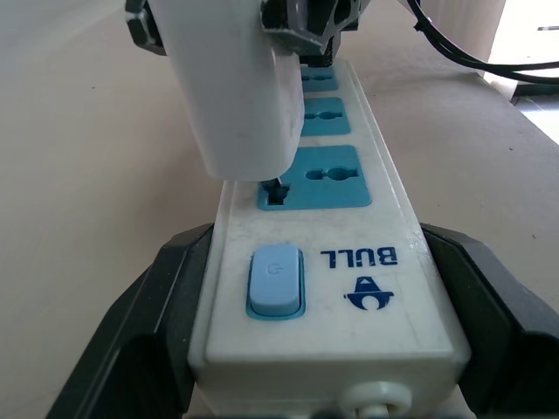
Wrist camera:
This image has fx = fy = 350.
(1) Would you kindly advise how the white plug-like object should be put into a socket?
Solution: Align its prongs, then push gently straight in.
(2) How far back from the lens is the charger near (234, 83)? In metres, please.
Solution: Depth: 0.065 m.
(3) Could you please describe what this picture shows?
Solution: A white power strip with blue sockets lies on a pale surface between black gripper fingers, with a white plug-like object held above one of its sockets.
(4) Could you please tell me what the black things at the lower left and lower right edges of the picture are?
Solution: Gripper fingers
